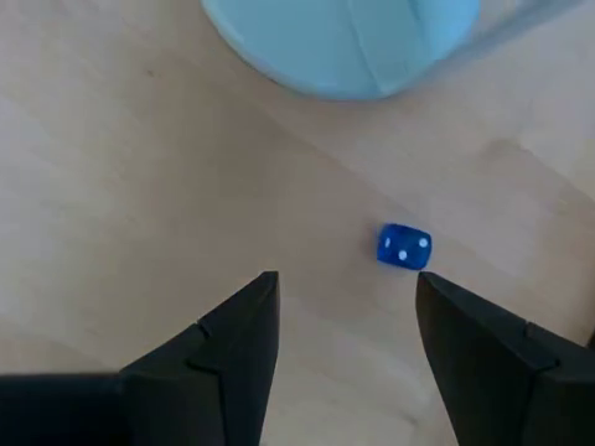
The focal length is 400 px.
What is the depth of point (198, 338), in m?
0.069
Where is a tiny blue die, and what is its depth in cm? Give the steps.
Location: (403, 245)
Opposite edges: (377, 240), (430, 253)
Size in the image = sqrt((430 - 377)**2 + (253 - 240)**2) = 55 px
True size ~ 1.8 cm
Depth = focal length * true size / size in the image = 400 * 1.8 / 55 = 13.1 cm
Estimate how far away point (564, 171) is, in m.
0.161
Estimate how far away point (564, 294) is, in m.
0.161
